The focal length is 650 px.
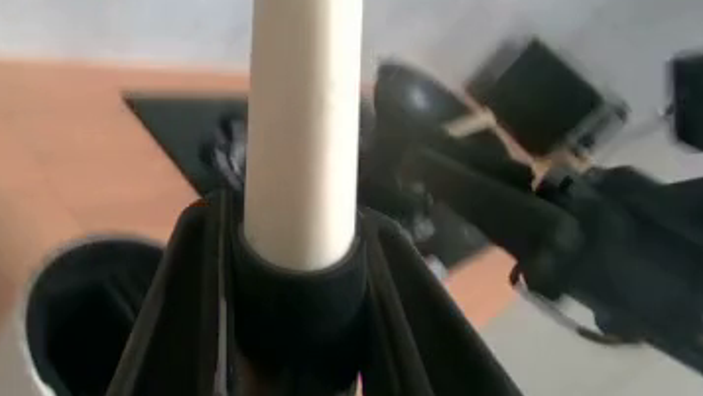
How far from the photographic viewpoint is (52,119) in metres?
0.721

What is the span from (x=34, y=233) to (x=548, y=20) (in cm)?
175.2

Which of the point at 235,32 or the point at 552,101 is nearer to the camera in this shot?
the point at 235,32

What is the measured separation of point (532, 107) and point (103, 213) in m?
1.436

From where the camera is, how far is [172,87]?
967mm

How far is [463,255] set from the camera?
118.9cm

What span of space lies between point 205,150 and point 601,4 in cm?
172.7

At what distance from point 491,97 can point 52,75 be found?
4.450ft

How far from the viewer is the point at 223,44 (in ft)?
3.505

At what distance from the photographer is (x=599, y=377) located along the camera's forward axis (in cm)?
215.2

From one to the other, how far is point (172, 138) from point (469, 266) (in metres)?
0.590

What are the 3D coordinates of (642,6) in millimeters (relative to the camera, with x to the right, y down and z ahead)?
(874, -579, 2173)

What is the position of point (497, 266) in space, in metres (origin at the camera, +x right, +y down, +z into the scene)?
(0.270, 0.133, 1.266)

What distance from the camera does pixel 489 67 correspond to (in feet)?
6.445

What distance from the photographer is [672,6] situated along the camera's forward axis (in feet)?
7.004

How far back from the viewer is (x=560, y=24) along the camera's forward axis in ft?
6.881

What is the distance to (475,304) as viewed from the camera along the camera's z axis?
1.090 m

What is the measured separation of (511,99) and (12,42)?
1.417 meters

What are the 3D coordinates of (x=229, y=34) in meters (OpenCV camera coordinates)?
(-0.205, -0.270, 1.060)
